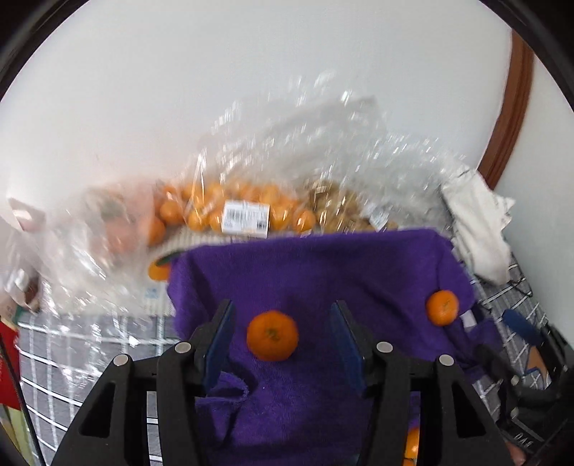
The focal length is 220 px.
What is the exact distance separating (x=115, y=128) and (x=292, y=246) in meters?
0.305

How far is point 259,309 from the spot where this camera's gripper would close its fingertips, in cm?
8.3

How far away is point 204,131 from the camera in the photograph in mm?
262

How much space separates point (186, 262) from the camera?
0.195m

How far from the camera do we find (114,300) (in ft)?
0.580

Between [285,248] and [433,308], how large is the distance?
0.180 meters

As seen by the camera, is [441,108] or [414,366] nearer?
[414,366]

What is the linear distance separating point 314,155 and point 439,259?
226mm

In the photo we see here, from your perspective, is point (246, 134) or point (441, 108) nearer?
point (246, 134)

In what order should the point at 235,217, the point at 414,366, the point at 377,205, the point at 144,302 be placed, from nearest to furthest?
the point at 414,366
the point at 144,302
the point at 235,217
the point at 377,205

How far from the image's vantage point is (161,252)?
0.248 meters

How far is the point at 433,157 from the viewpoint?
0.915ft

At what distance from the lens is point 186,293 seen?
0.581ft

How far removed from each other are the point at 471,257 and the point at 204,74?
1.535 ft

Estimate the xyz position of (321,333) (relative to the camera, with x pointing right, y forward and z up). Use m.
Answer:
(0.036, 0.195, -0.080)

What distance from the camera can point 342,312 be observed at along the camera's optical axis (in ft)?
0.324

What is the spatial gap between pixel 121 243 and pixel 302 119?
0.887 feet

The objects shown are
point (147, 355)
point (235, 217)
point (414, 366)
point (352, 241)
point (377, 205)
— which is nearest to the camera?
point (414, 366)

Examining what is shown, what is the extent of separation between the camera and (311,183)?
30.0 cm

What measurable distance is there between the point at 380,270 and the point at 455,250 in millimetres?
183

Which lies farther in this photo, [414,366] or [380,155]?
[380,155]

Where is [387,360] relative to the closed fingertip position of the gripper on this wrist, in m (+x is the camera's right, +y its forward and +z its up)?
(0.038, -0.065, -0.006)

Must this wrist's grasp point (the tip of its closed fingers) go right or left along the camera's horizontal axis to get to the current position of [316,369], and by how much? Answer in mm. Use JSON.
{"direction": "right", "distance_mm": 30}

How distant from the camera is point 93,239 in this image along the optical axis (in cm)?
17.2

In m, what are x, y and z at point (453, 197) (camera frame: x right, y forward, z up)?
(0.315, 0.310, 0.095)

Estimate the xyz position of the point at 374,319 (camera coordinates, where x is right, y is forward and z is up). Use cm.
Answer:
(9.5, 20.7, -7.4)

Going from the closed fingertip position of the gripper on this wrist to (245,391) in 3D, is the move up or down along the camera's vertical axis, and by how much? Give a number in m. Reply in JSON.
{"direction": "down", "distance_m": 0.076}
